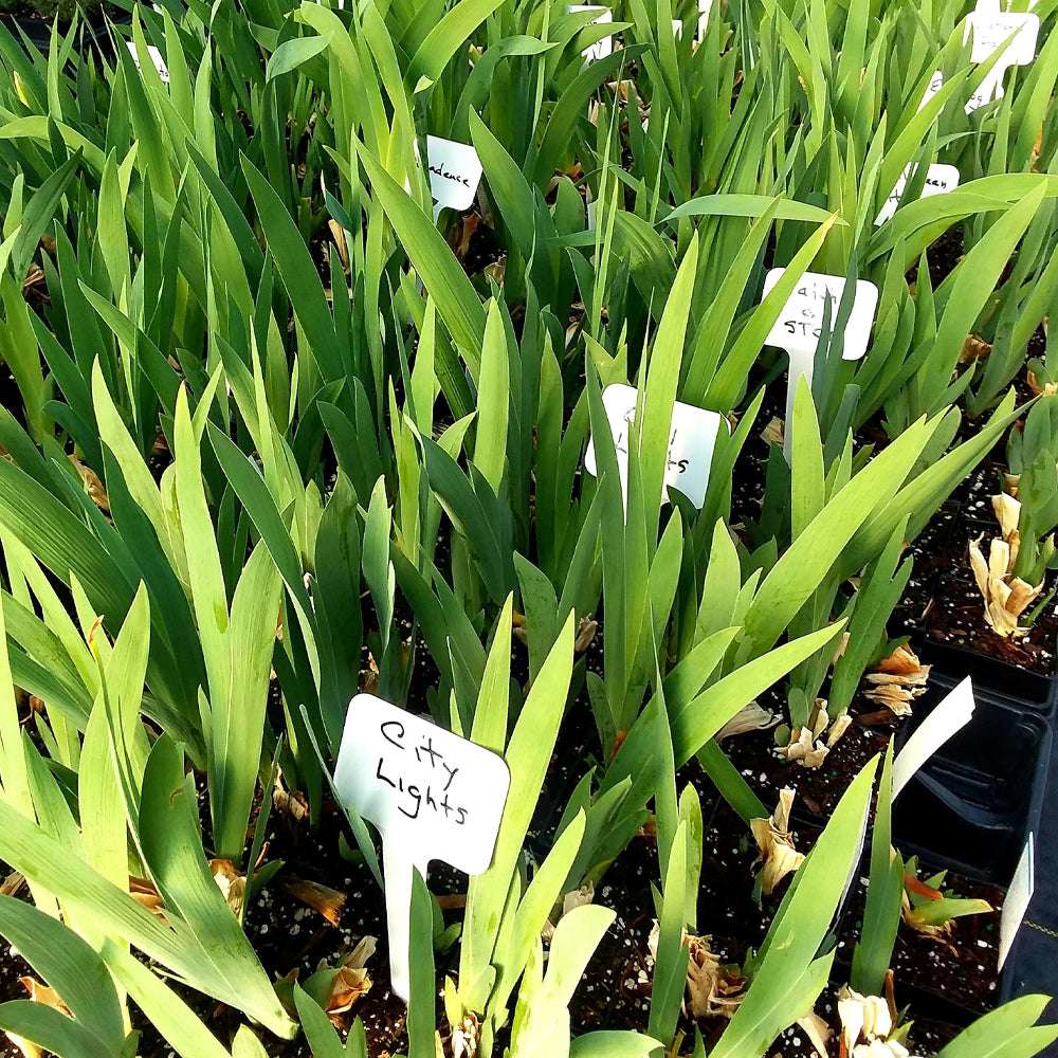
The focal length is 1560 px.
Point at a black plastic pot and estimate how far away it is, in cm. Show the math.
Location: (978, 791)
Endpoints: (946, 865), (1014, 705)
Size in the image = sqrt((1014 - 946)^2 + (865 - 705)^2) = 174 px
Actual size ≈ 7.7 cm
Distance from the camera = focal length * actual size / size in the image = 1560 * 7.7 / 174 = 69.0 cm
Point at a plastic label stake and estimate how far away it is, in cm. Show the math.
Location: (419, 804)
Endpoints: (402, 709), (406, 1001)
Size in the image = sqrt((406 - 402)^2 + (1001 - 709)^2) = 292 px
Actual size ≈ 9.7 cm
Distance from the camera = focal length * actual size / size in the image = 1560 * 9.7 / 292 = 51.8 cm
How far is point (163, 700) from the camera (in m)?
0.589
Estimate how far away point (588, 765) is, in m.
0.665
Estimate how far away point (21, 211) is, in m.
0.739
